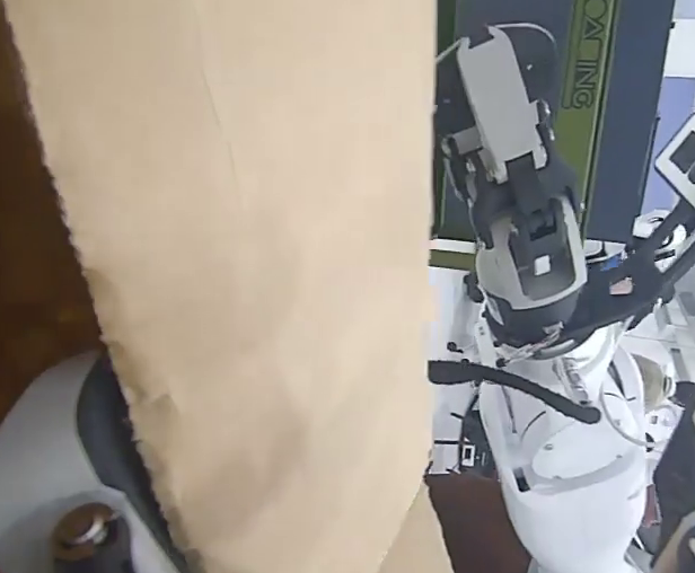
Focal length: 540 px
Seen from the camera, pixel 132,449 lies at a depth of 3.9 in.
The straight-line distance between pixel 568,88 and pixel 543,377 is 24.8 in.
Along the camera's viewing axis, pixel 465,88 is 8.5 in out.
Compared with pixel 5,527, pixel 543,377 is farther from the lens by 8.4 in.
The distance from the camera to pixel 60,522 is 3.0 in.
Looking through the camera, pixel 478,122 is about 8.6 in away.
